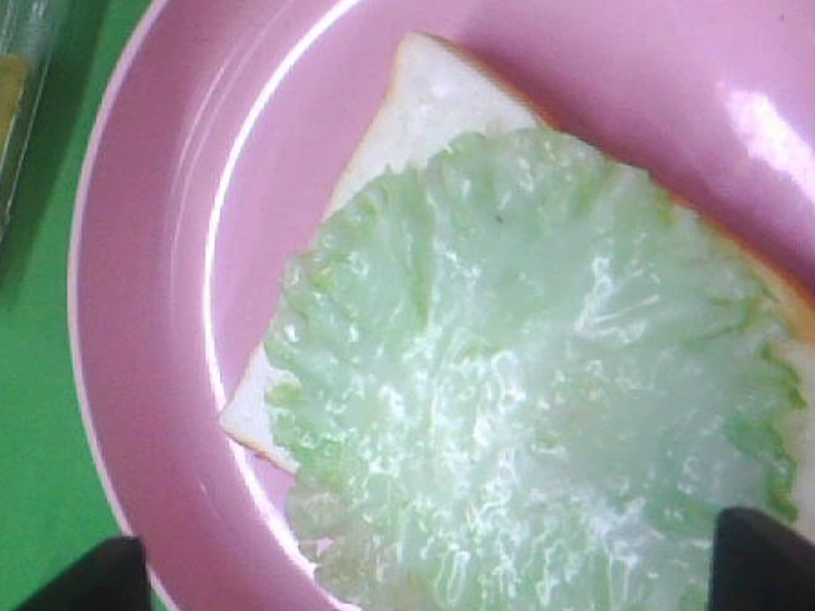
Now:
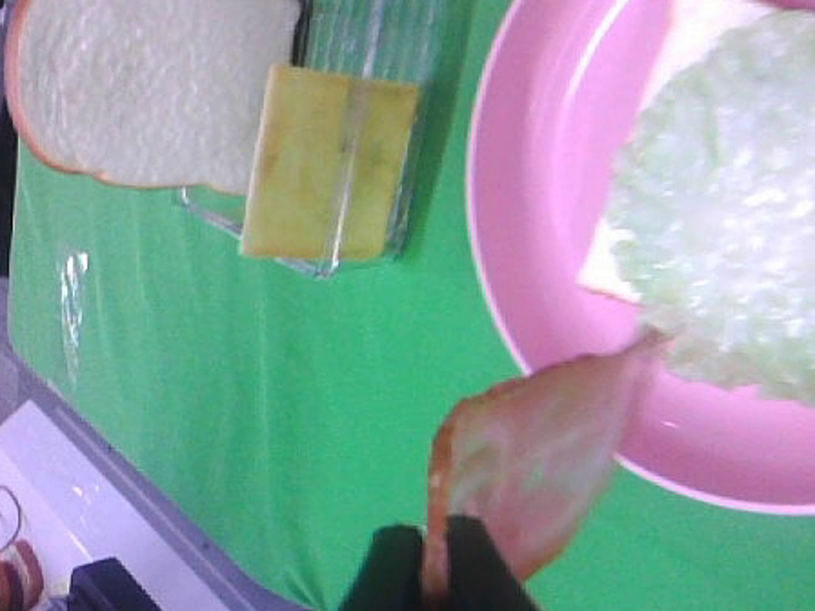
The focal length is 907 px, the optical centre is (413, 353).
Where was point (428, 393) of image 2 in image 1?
[17, 493]
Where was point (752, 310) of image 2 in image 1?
[437, 528]
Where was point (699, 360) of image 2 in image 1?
[360, 577]
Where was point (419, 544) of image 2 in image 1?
on the gripper
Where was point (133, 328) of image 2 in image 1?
out of view
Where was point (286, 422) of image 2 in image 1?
out of view
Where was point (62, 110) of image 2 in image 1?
out of view
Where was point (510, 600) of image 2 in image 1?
on the gripper
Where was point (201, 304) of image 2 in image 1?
out of view
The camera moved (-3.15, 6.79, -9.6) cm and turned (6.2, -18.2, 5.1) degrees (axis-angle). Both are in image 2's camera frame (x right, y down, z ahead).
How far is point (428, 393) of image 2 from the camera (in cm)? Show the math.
Same point in image 1: (17, 493)
Lens distortion: small
With the camera's turn undone = (17, 493) rotated by (-6.2, 18.2, -5.1) degrees = (339, 602)
Shift in y = 602 - 393 = 209 px
Pixels from centre = 602 - 353 = 249 px
Depth = (focal length * move down - pixels from centre * move ahead) / shift = (907 * 6.79 - 249 * (-9.6)) / 209 = (6158.53 - (-2390.4)) / 209 = 8548.93 / 209 = 40.9 cm
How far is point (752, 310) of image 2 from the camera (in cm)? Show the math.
Same point in image 1: (437, 528)
Lens distortion: small
With the camera's turn undone = (437, 528) rotated by (-6.2, 18.2, -5.1) degrees = (765, 632)
Shift in y = 632 - 310 = 322 px
Pixels from centre = 632 - 353 = 279 px
Depth = (focal length * move down - pixels from centre * move ahead) / shift = (907 * 6.79 - 279 * (-9.6)) / 322 = (6158.53 - (-2678.4)) / 322 = 8836.93 / 322 = 27.4 cm
